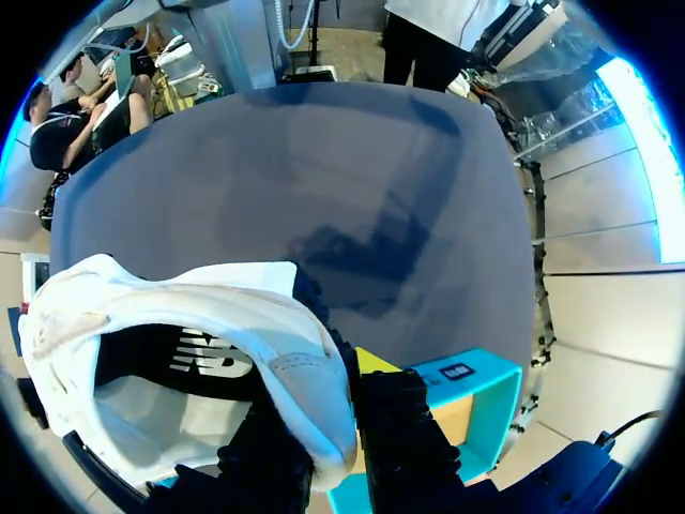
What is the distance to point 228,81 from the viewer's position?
0.568 metres

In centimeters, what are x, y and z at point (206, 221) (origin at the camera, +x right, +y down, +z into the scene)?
(-25.5, -7.8, 37.2)

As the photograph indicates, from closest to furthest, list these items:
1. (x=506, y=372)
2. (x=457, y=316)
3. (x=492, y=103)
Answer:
1. (x=506, y=372)
2. (x=457, y=316)
3. (x=492, y=103)

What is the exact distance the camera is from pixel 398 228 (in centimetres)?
40.7

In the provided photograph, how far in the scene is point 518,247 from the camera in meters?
0.439

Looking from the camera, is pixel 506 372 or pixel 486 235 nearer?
pixel 506 372

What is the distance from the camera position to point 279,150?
39.2 centimetres

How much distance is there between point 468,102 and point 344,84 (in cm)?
36.4

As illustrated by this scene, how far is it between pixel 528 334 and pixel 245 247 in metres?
0.715

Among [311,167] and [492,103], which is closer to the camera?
[311,167]

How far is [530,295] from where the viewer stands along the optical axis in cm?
43.7

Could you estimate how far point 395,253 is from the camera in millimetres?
403

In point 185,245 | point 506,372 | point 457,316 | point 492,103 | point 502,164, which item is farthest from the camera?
point 492,103

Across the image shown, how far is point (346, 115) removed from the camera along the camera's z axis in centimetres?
41.0

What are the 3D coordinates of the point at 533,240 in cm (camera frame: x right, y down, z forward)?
(157.7, -17.7, 134.2)

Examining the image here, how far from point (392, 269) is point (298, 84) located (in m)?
0.472

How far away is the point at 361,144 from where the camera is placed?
0.409 m

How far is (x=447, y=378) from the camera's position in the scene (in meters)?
0.319

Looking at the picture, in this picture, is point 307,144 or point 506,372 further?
point 307,144

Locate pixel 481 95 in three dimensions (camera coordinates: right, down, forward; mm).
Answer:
(1279, -1510, 1331)

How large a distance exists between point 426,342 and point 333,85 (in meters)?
0.600

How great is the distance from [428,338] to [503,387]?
0.202 meters

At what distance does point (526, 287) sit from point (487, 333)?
0.575 ft
